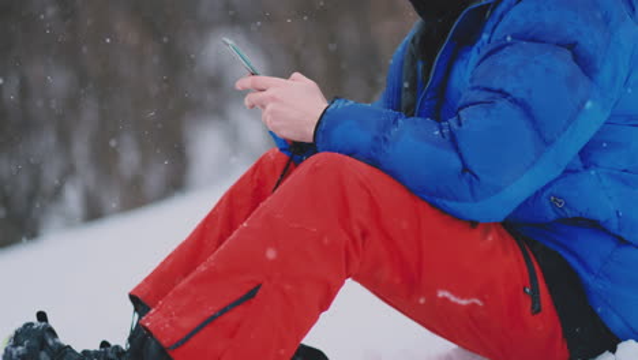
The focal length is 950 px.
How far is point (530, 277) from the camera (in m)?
1.596
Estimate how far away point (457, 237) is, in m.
1.559
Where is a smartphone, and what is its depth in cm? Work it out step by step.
Pixel: (240, 56)
Endpoints: (224, 38), (256, 74)
Size in pixels = sqrt((256 - 224)^2 + (74 - 38)^2) = 48 px
Real size ≈ 9.0 cm
Depth = focal length * real size / size in pixels = 950 * 9.0 / 48 = 178.1 cm
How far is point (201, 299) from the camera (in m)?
1.440
